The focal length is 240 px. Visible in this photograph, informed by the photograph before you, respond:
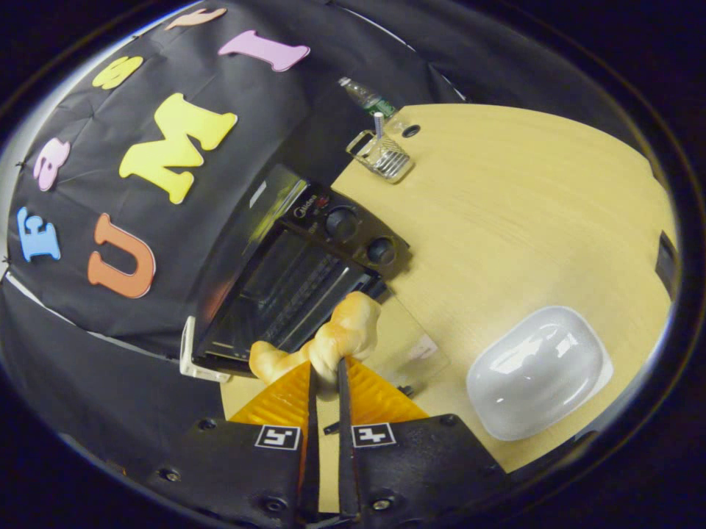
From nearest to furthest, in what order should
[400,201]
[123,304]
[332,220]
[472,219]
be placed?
[332,220] < [472,219] < [400,201] < [123,304]

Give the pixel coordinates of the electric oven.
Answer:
(293, 275)

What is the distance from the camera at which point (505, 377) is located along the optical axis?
0.580ft

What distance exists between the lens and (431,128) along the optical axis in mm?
448

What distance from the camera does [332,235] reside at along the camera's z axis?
0.269 metres

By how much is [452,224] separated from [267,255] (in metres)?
0.259

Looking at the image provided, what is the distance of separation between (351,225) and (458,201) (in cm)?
18.8

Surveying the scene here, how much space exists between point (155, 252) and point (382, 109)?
0.890 m

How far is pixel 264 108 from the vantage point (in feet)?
1.791

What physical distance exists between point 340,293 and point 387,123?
0.526 metres

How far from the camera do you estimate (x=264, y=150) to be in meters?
0.624

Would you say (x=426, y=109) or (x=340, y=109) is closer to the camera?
(x=426, y=109)

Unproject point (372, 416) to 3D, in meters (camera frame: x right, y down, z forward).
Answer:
(0.010, 0.070, 0.077)

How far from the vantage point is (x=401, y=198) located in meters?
0.422

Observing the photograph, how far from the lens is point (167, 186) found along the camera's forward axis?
1.796 feet

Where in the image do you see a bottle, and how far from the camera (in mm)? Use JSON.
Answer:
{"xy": [367, 95], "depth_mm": 449}

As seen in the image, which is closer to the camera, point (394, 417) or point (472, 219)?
point (394, 417)

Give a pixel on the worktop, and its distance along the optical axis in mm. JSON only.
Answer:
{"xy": [514, 220], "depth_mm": 250}

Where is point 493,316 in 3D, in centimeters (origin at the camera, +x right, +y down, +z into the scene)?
(16.1, 6.4, 22.5)

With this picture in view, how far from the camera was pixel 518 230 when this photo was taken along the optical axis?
241 mm
